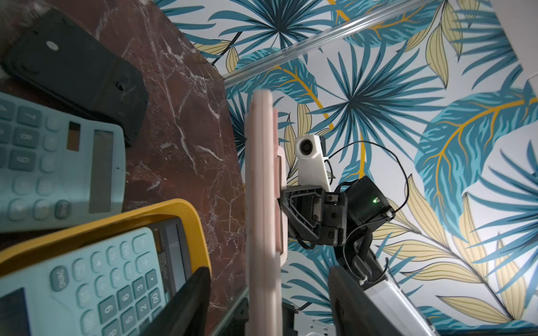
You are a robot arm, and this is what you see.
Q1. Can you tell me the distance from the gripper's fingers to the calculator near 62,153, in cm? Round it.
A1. I'd put it at 25cm.

